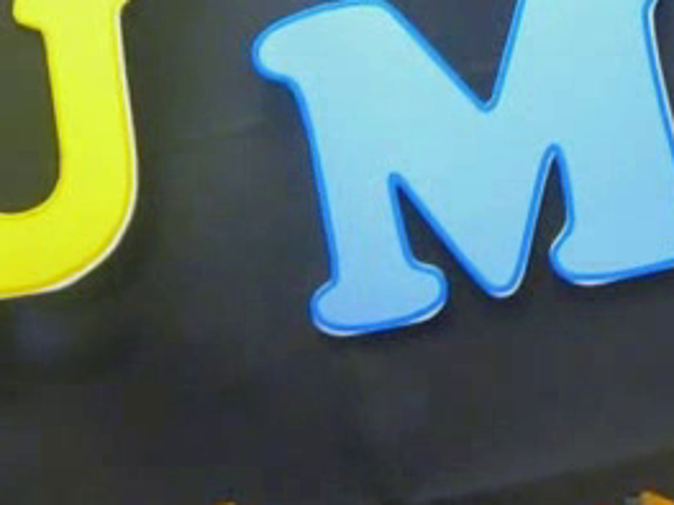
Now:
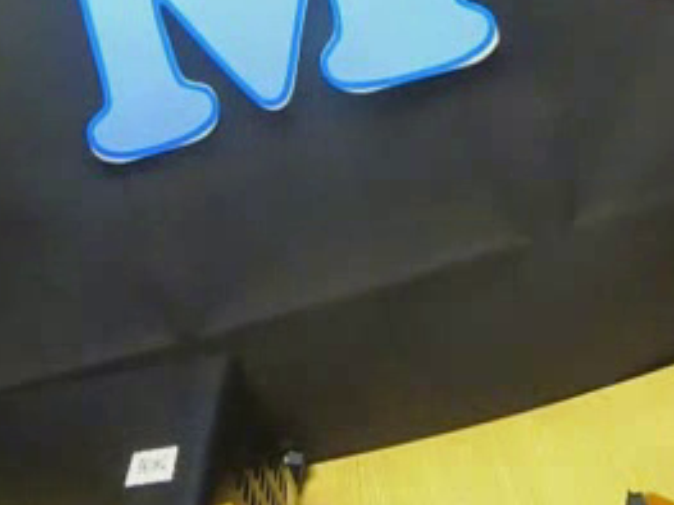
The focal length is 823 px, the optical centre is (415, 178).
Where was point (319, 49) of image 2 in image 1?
[550, 240]
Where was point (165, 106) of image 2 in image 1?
[393, 285]
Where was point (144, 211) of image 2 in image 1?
[362, 384]
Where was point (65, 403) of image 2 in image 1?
out of view
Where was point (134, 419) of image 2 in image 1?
out of view
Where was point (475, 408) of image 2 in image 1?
out of view
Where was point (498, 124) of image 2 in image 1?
out of view
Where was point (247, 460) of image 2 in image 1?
out of view
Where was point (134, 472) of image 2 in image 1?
out of view
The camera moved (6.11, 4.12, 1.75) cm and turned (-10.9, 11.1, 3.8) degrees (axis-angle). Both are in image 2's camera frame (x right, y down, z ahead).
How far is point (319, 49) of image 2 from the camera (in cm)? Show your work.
In image 1: (550, 240)
Lens distortion: too large to triangulate
Depth ≈ 65.5 cm
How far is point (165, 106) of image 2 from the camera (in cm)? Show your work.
In image 1: (393, 285)
Lens distortion: too large to triangulate
Depth ≈ 64.4 cm
